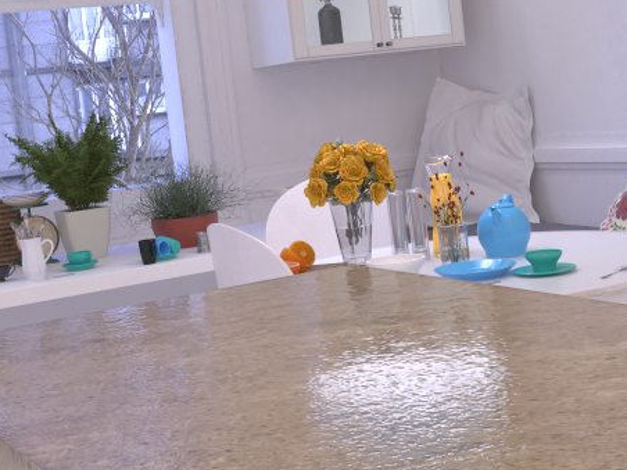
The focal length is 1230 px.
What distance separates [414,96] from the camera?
5501 millimetres

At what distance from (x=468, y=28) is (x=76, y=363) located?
167 inches

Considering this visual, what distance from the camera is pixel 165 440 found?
38.6 inches

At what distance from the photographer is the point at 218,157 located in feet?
16.7

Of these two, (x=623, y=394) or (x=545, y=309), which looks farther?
(x=545, y=309)

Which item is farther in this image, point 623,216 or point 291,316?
point 623,216

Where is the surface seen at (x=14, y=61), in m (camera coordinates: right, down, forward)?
(-1.95, -1.13, 8.00)

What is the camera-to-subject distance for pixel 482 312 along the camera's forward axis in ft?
4.43

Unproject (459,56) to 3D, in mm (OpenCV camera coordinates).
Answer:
(650, -795, 5420)

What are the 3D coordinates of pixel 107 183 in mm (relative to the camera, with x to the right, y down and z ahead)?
(-701, -176, 4192)

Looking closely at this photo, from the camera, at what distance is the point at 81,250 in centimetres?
425

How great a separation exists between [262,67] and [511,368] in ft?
13.4

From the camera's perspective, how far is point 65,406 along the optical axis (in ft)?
3.72

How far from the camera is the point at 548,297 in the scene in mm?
1394

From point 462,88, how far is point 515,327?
416 centimetres

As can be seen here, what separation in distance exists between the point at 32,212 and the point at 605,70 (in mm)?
2258

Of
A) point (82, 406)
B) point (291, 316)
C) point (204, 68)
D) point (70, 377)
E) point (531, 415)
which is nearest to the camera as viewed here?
point (531, 415)

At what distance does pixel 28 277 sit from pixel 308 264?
1118 millimetres

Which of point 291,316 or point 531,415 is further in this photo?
point 291,316

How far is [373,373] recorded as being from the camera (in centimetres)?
112

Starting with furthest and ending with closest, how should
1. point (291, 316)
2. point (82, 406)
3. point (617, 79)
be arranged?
point (617, 79) → point (291, 316) → point (82, 406)

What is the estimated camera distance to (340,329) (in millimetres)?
1349

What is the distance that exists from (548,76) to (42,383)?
3.93m
